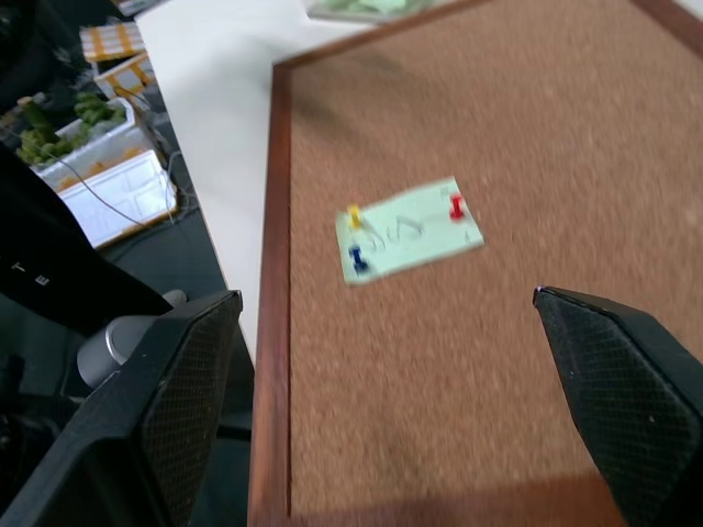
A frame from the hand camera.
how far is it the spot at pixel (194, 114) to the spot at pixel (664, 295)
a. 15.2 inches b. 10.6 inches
a.
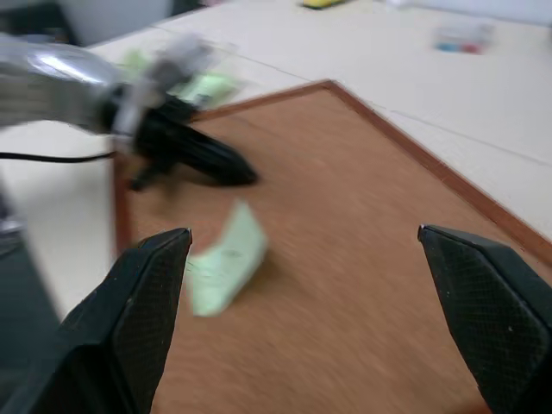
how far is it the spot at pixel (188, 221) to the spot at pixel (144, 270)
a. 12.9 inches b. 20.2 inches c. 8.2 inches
c.
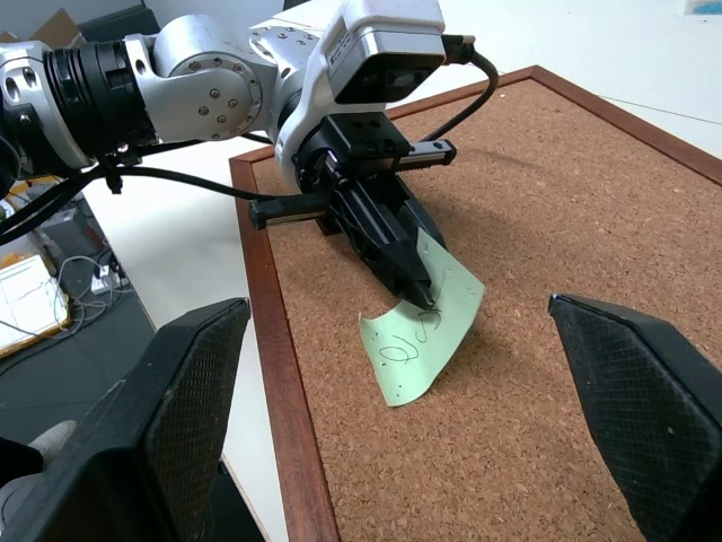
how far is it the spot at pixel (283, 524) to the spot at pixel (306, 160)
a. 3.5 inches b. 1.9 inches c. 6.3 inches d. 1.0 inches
c.
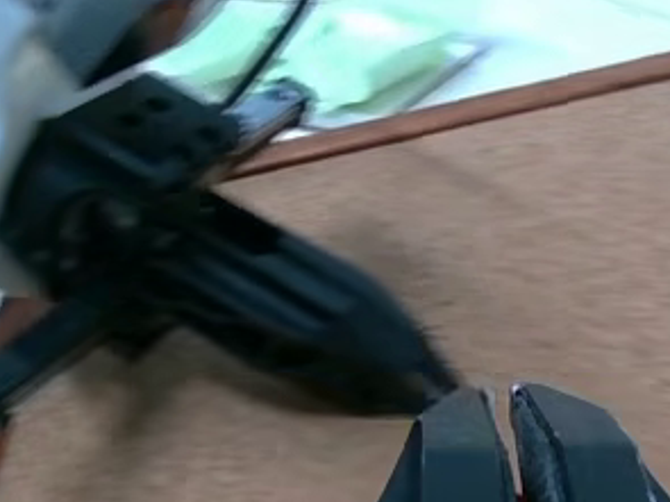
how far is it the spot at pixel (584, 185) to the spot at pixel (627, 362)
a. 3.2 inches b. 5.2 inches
a.
